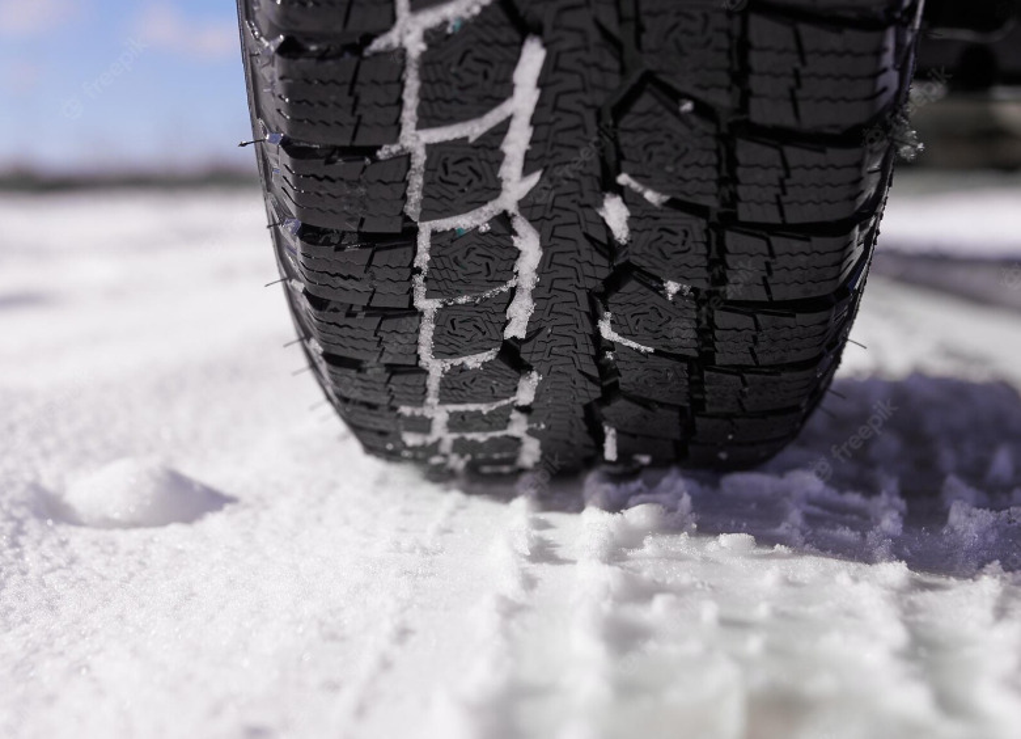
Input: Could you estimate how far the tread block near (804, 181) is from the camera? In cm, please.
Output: 31.0
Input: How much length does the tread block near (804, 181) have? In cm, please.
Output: 4.2
